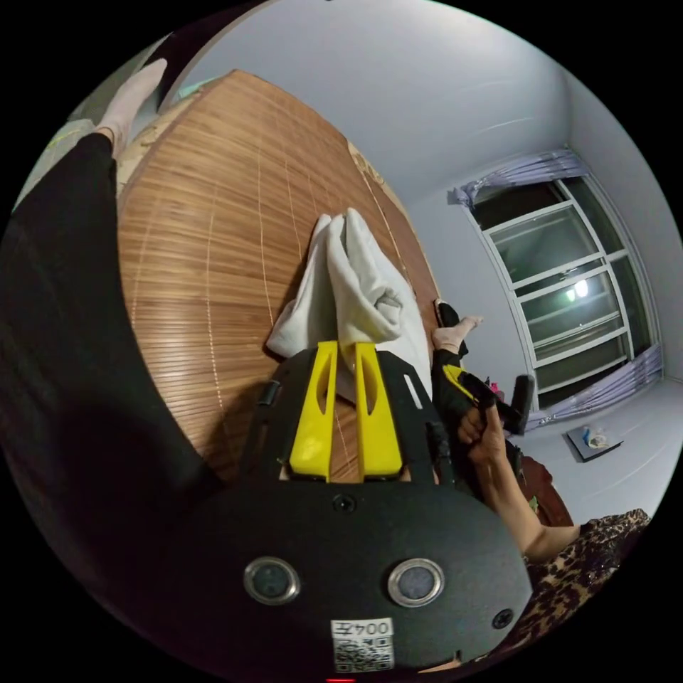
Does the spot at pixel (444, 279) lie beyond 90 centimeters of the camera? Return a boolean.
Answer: True
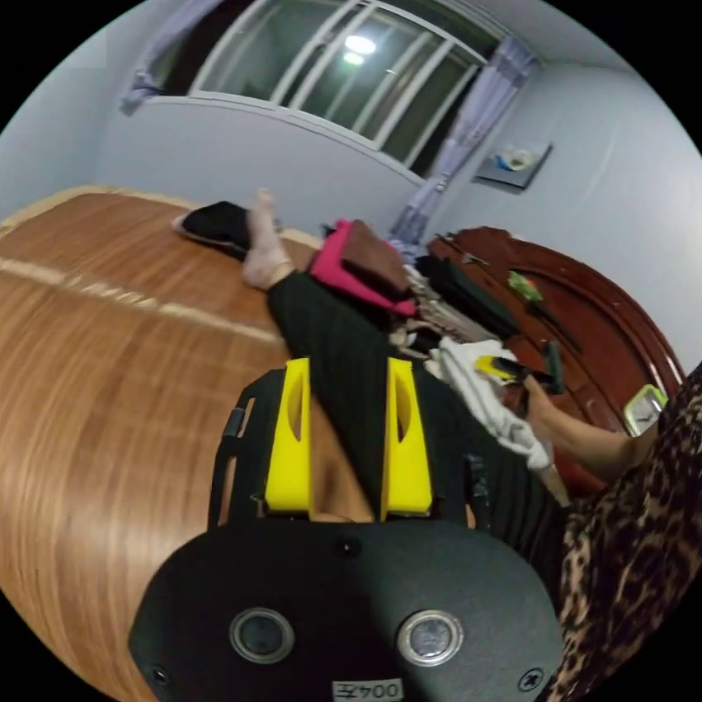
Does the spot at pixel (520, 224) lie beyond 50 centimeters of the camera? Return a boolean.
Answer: True
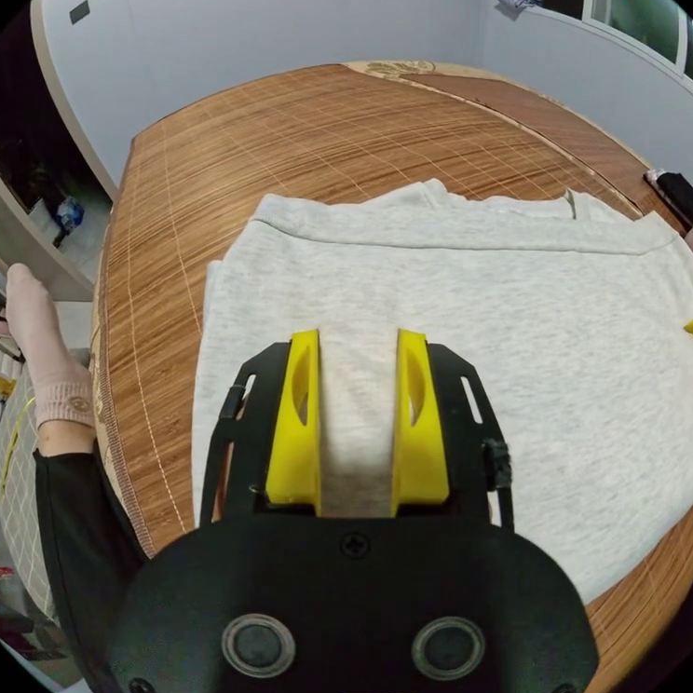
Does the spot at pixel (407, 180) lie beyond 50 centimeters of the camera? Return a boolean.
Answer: False
